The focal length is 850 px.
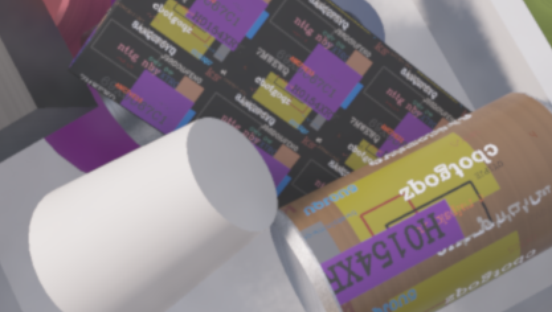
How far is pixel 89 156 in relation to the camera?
0.469 m

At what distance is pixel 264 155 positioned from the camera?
37.3cm

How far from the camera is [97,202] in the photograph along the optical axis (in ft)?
1.073

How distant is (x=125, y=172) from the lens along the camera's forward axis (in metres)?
0.326

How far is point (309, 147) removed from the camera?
374mm

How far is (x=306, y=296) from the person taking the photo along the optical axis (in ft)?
1.114

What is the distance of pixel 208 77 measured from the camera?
0.359 metres

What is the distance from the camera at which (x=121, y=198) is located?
1.053ft

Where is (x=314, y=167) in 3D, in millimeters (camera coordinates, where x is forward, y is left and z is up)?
(377, -17, -5)

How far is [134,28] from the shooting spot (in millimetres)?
349
